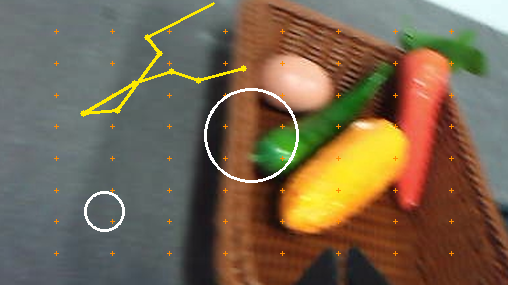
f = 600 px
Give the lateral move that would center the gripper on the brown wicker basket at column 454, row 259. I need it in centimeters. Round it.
7 cm to the right
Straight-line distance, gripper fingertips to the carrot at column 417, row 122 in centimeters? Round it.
35 cm
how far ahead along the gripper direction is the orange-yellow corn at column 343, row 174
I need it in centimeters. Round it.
24 cm
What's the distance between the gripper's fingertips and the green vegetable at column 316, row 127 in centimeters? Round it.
30 cm
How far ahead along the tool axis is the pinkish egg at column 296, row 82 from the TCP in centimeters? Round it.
32 cm
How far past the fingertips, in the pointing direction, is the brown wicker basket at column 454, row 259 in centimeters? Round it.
24 cm
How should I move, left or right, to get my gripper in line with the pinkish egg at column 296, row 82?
left
